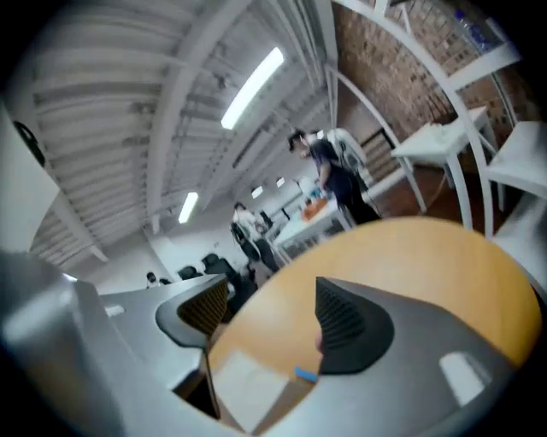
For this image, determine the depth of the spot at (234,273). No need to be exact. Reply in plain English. Approximately 1.6m.
